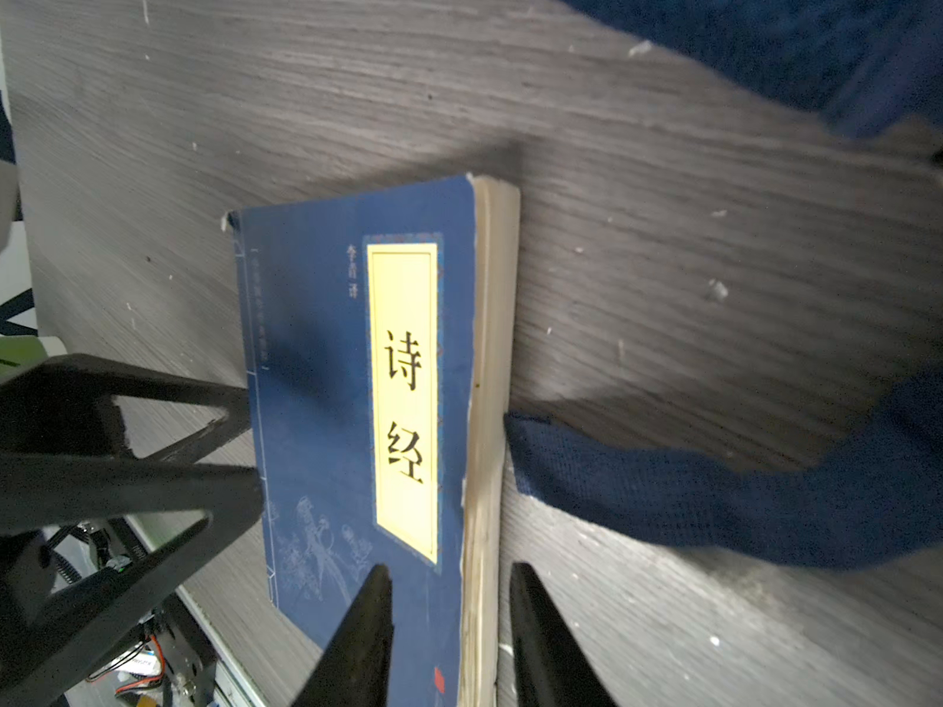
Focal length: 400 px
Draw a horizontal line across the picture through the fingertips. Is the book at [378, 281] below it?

No.

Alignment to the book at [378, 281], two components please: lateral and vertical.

Left by 26 mm; up by 54 mm.

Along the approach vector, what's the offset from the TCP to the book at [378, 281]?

Approx. 52 mm.

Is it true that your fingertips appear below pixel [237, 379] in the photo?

Yes.

